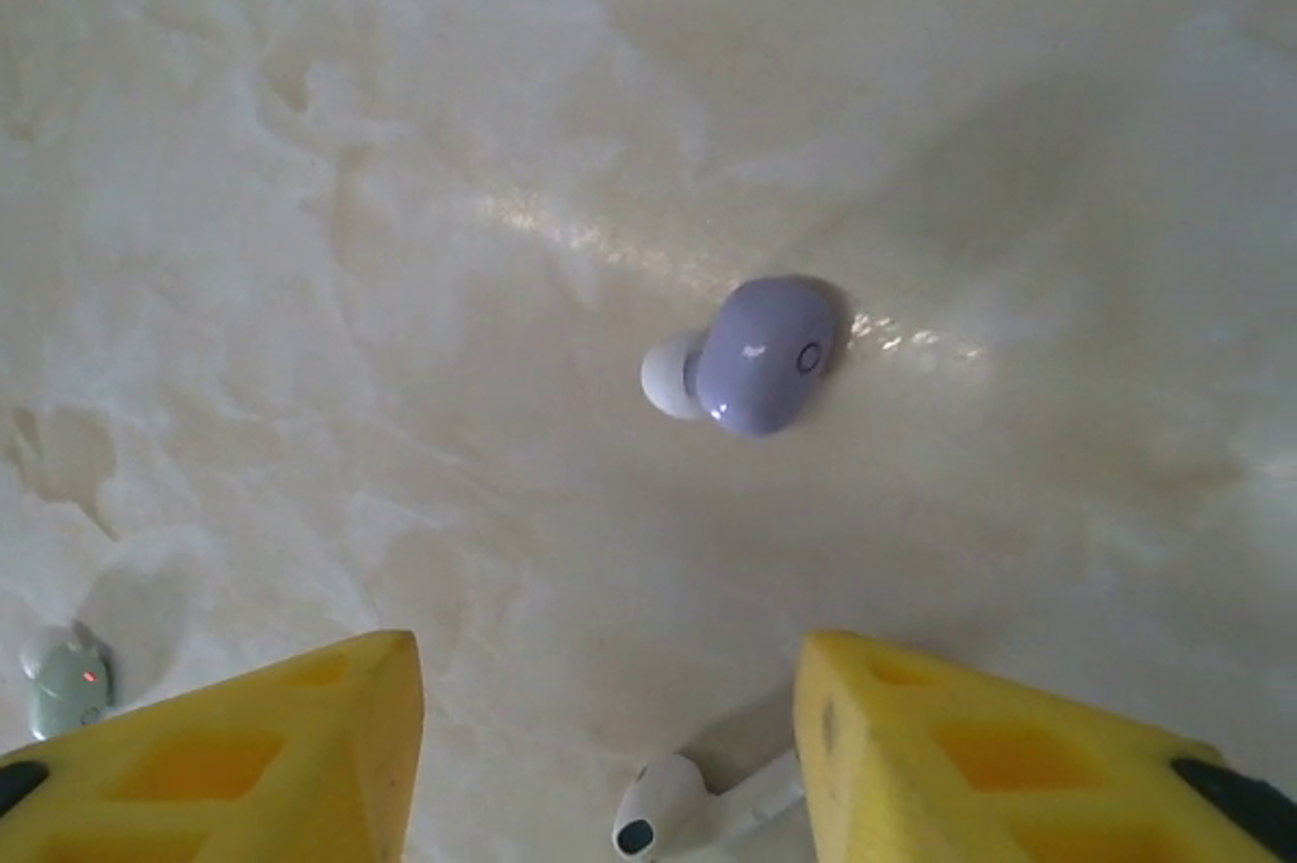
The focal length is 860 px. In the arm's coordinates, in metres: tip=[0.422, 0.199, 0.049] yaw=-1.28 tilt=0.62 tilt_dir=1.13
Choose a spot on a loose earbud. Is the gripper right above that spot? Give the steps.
Loose earbud: pixel (760, 354)
Spot straight below the gripper: (728, 576)
Offset right in the image ≈ 0.009 m
Offset up in the image ≈ 0.034 m
Image right, in the arm's axes = (cos(yaw), sin(yaw)) = (cos(-1.28), sin(-1.28)) = (0.287, -0.958)
Image up, in the arm's axes = (-sin(yaw), cos(yaw)) = (0.958, 0.287)
Move = offset right × image right + offset up × image up = 0.009 × (0.287, -0.958) + 0.034 × (0.958, 0.287) = (0.035, 0.001) m
Goal = tip + move = (0.422, 0.199) + (0.035, 0.001) = (0.457, 0.200) m
Length of the move = √(0.035² + 0.001²) = 0.035 m
Lined up (within 0.02 m)? 0.035 ≥ 0.02, so no
